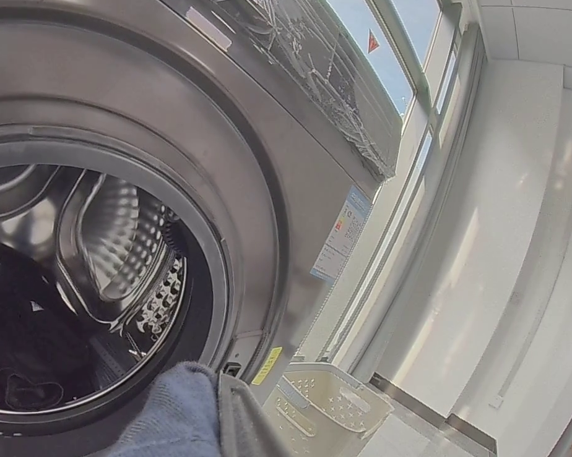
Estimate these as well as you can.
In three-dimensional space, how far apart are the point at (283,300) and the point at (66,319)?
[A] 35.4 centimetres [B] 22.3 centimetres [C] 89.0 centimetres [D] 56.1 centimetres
[A]
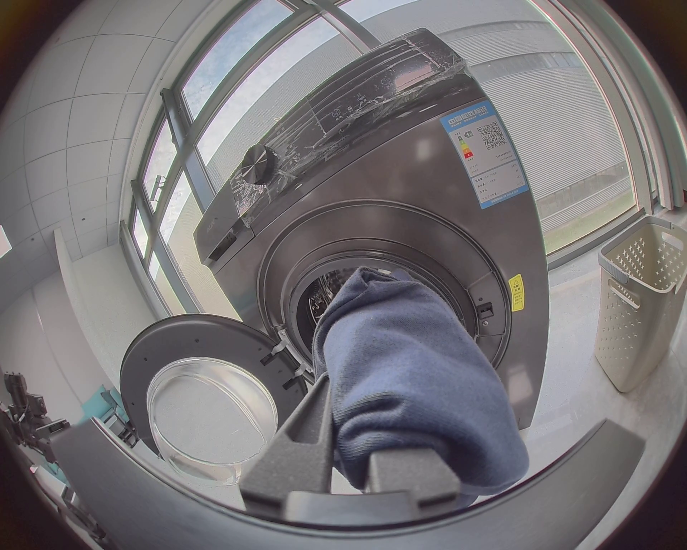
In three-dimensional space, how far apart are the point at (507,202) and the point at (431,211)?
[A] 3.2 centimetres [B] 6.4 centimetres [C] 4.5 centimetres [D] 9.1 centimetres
[D]
